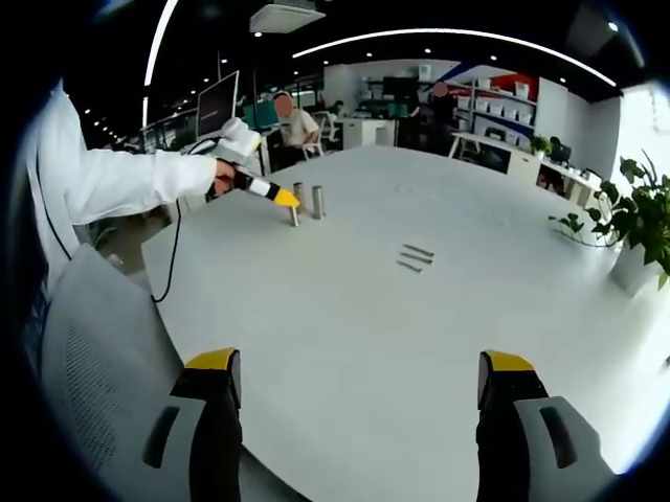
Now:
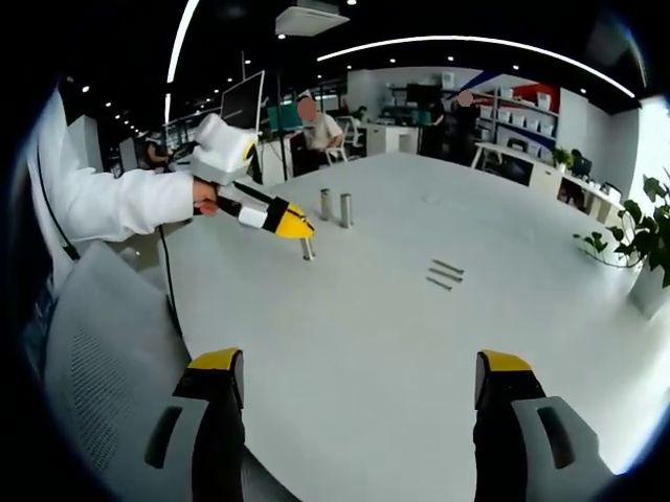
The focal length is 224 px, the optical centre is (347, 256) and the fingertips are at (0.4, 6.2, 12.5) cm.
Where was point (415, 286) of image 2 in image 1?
[386, 271]
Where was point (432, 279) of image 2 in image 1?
[403, 263]
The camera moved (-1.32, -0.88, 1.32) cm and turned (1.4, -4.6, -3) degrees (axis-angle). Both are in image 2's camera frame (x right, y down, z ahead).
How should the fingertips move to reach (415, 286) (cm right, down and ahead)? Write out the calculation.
Match in image 1: (386, 271)
Lens distortion: too large to triangulate
Depth ~ 28.8 cm
Right of the camera ~ 9.1 cm
Down from the camera ~ 4.1 cm
From the fingertips = (right, down, depth) - fingertips = (9.1, 4.1, 28.8) - (0.4, 6.2, 12.5) = (8.7, -2.1, 16.3) cm
If I closed now, would that point be between the fingertips? no
